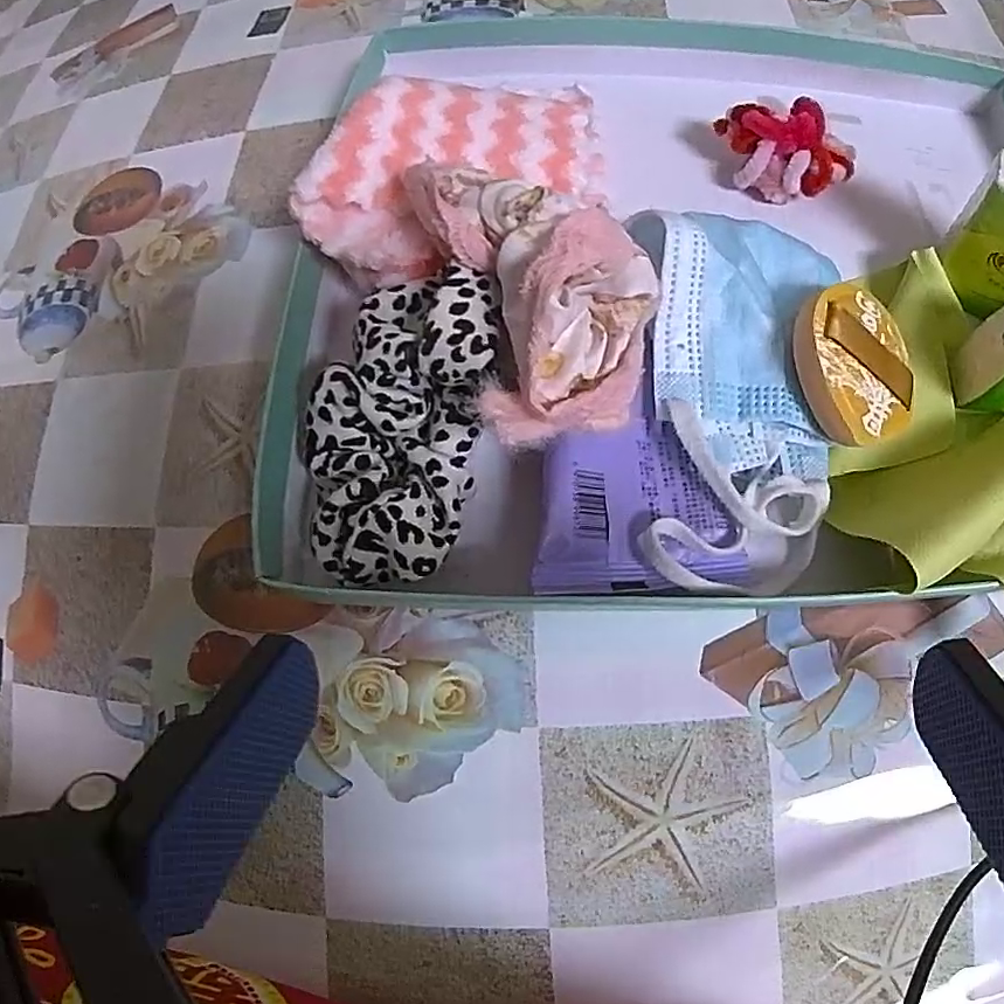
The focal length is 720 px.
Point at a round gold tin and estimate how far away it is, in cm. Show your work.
Position in the image: (860, 367)
Endpoints: (820, 292), (889, 443)
Size in pixels = √((889 - 820)² + (443 - 292)²) = 166 px
True size ≈ 5.0 cm
Depth = focal length × true size / size in pixels = 720 × 5.0 / 166 = 21.7 cm
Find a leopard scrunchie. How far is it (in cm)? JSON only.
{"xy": [393, 426], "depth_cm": 20.1}
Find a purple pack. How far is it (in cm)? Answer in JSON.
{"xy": [597, 513], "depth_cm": 19.5}
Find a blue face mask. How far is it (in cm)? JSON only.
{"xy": [732, 320], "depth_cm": 21.4}
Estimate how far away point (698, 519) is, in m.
0.203
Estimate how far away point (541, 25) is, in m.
0.270
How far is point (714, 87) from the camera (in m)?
0.291
